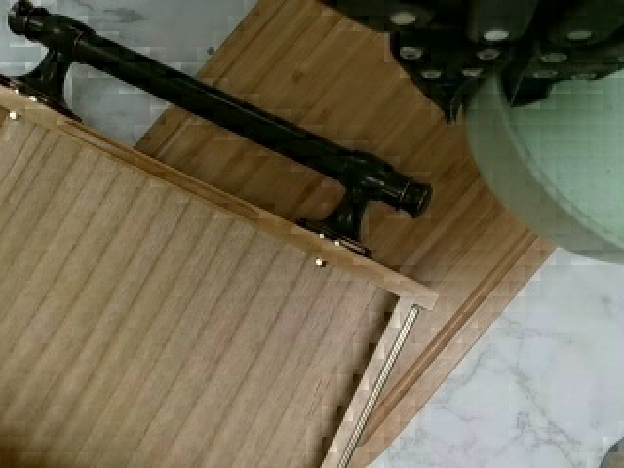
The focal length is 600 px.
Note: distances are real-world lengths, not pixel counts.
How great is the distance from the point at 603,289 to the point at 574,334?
0.132 feet

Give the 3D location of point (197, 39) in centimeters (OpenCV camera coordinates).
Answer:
(-9.2, -15.7, 49.5)

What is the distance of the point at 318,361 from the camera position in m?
0.43

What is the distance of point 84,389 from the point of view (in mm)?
456

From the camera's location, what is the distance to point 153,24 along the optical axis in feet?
1.66

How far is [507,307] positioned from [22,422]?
0.37m

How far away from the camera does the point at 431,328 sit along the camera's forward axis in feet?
1.43

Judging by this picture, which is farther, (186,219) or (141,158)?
(186,219)

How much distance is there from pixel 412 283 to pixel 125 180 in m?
0.24

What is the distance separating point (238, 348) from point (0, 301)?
18.4 cm

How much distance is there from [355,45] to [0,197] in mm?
295

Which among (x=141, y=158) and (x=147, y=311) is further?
(x=147, y=311)

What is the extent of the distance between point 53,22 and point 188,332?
233 millimetres

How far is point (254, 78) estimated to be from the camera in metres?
0.47

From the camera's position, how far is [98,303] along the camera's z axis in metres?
0.46

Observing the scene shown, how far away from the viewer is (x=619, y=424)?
42.6 cm

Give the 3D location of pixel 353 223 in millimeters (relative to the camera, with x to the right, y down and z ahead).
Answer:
(26, -7, 377)

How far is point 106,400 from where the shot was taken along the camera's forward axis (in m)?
0.45

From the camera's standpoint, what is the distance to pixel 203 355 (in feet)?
1.46

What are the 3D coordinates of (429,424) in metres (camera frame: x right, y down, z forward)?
(0.088, 0.142, 0.446)
